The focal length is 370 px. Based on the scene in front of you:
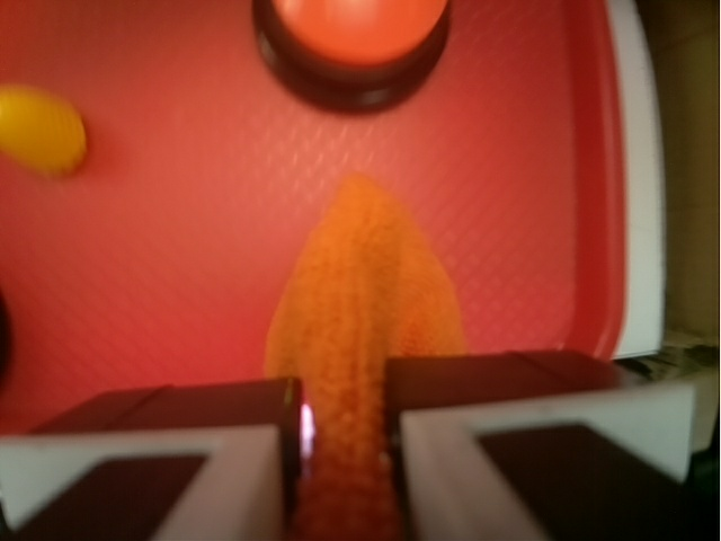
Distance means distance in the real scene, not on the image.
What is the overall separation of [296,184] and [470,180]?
9.1 centimetres

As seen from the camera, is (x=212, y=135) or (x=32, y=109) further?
(x=212, y=135)

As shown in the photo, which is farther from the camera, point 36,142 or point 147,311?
point 147,311

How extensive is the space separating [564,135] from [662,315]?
0.12 metres

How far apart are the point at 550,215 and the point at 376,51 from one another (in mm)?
124

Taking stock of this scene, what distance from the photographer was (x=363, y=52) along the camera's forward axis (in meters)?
0.15

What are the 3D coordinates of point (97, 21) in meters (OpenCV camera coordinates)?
(-0.127, -0.132, 0.176)

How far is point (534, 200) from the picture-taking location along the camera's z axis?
196 mm

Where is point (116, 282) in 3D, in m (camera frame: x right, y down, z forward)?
(-0.115, 0.003, 0.184)

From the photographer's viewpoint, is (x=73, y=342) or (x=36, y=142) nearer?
(x=36, y=142)

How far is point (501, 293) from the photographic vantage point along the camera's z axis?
0.645 feet

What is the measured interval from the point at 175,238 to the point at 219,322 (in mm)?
48

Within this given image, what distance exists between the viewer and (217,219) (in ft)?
0.61

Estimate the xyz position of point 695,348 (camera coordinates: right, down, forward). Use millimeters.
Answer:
(200, 41, 191)

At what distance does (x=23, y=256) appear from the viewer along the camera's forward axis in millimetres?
179

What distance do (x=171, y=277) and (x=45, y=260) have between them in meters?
0.07

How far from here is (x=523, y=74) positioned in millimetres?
193

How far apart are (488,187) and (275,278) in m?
0.12

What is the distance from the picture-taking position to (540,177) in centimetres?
19.6

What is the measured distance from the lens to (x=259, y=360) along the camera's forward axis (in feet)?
0.63

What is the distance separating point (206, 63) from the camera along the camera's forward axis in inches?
7.18
